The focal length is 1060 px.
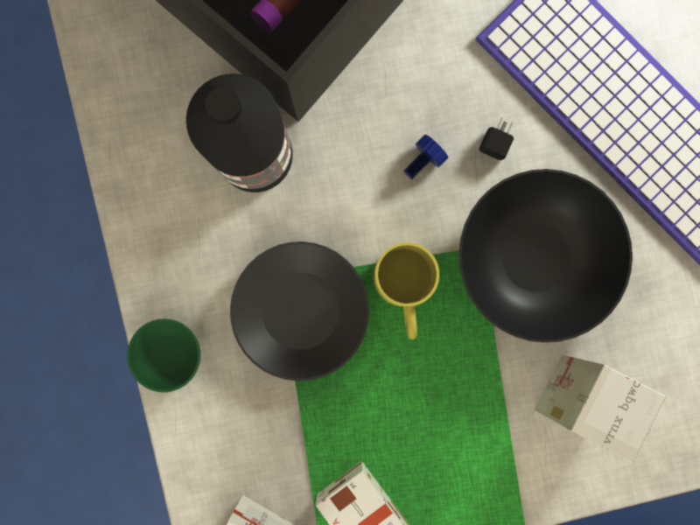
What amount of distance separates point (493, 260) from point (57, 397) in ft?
3.840

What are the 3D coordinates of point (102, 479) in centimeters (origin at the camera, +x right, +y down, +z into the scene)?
(-48.3, 42.5, 207.9)

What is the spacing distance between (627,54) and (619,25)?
0.036 m

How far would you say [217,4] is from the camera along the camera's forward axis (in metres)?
1.236

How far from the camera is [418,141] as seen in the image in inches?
47.65

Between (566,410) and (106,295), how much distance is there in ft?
4.075

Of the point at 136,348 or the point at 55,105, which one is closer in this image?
the point at 136,348

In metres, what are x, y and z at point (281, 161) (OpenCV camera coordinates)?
(-0.072, -0.107, 1.121)

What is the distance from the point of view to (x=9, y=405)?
2.085 m

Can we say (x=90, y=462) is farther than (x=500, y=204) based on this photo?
Yes

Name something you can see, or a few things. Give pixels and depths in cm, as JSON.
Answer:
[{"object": "bowl", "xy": [545, 255], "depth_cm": 122.1}, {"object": "bolt", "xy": [426, 156], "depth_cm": 120.7}]

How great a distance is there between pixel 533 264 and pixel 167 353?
1.416 feet

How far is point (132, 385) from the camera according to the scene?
2.086 metres

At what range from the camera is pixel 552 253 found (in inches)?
48.06

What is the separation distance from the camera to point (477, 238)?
120.0cm

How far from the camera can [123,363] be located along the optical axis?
208.8 centimetres

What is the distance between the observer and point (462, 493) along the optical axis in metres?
1.214
